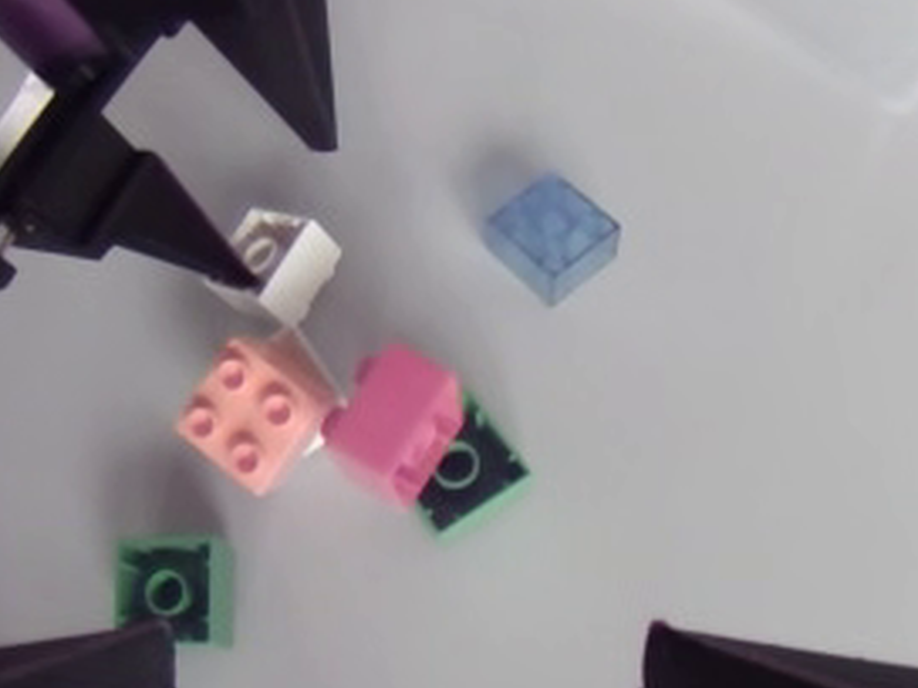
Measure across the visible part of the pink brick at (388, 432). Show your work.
Physical size ≈ 3.3 cm
Edges: (358, 481), (430, 367)
Size in pixels = √((430 - 358)² + (481 - 367)²) = 135 px
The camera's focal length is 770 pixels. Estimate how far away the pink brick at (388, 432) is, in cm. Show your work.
Depth = focal length × physical size / size in pixels = 770 × 3.3 / 135 = 18.8 cm
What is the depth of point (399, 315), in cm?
25.5
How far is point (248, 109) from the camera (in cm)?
29.8
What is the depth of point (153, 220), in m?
0.187
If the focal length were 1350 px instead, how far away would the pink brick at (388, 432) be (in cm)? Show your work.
Depth = focal length × physical size / size in pixels = 1350 × 3.3 / 135 = 33.0 cm
